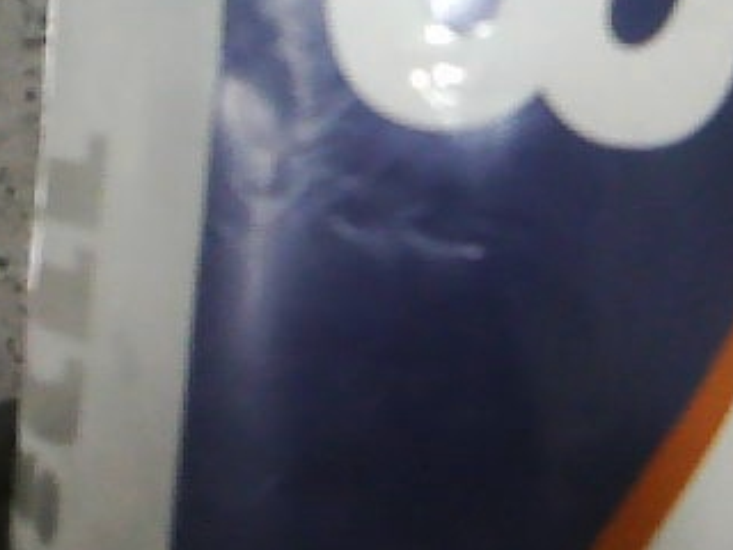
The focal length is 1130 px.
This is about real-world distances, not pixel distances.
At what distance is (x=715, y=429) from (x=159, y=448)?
3.7 centimetres

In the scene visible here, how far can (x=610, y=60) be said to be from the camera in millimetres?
71

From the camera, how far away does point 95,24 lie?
73mm

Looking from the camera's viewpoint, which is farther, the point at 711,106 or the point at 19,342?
the point at 19,342

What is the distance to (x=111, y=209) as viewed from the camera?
73 mm

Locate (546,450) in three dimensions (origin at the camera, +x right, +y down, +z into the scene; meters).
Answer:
(0.011, 0.011, 0.073)

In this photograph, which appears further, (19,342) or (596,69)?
(19,342)

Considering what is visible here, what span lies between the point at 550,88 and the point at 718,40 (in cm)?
1.3

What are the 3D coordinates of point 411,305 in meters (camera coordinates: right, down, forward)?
(0.003, 0.002, 0.070)

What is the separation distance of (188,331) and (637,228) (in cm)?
2.9

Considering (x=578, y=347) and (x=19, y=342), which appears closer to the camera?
(x=578, y=347)

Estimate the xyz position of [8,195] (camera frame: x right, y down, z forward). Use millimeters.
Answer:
(-44, -10, 138)

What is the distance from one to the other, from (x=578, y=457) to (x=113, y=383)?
0.098ft

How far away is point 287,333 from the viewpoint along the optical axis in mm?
70

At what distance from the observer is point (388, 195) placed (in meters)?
0.07

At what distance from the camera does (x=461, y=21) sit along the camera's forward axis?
2.71 inches

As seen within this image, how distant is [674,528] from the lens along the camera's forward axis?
7.7 centimetres

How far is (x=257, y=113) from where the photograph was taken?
0.227ft

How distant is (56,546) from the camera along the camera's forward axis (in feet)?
0.25
